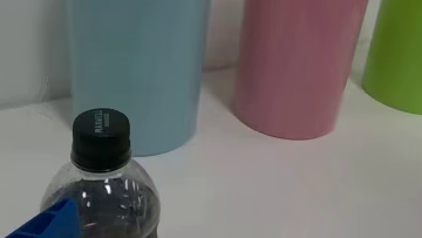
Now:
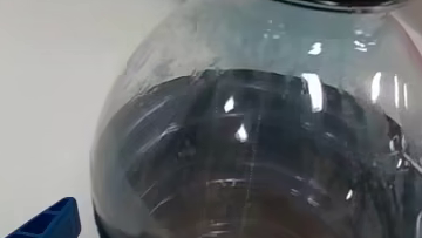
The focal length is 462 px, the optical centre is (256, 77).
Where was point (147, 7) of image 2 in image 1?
[27, 118]
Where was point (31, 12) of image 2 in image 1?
out of view
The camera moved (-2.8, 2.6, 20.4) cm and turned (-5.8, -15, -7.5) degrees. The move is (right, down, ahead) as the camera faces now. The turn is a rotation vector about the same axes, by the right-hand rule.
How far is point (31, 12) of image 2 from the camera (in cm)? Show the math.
Same point in image 1: out of view, so can't triangulate
Depth by eye ≈ 38.0 cm
